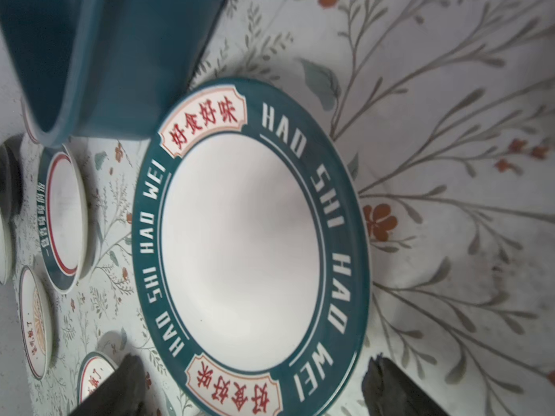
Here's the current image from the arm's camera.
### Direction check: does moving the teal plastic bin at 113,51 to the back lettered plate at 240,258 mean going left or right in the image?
Right

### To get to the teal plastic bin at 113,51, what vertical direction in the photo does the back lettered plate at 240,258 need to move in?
Up

